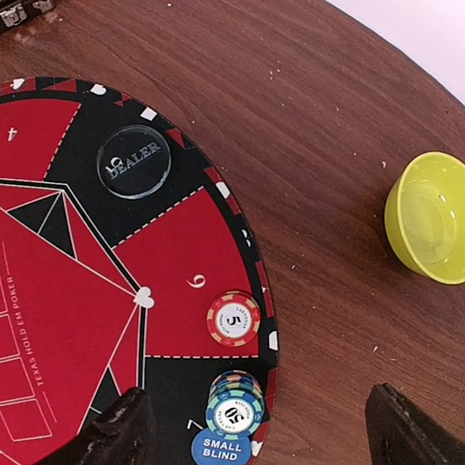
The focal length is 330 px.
1. What width must the gripper clear to close on the red-edged chip at pixel column 234, row 315? Measure in centimetres. Reply in plain English.
Maybe 4.0cm.
2. The red-edged chip at pixel column 234, row 315 or the lime-green bowl at pixel column 437, row 210, farther from camera? Reply in plain English.
That's the lime-green bowl.
